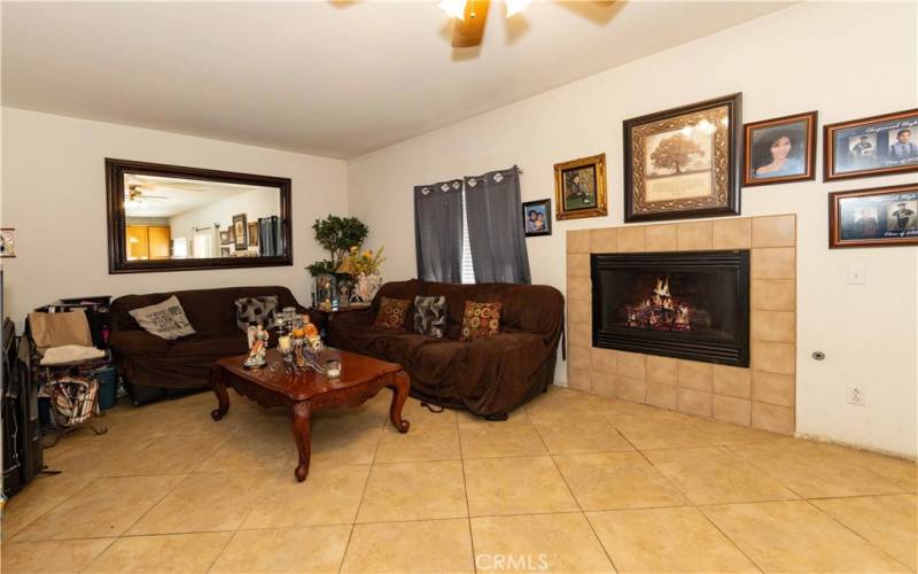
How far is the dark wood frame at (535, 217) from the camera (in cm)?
364.5
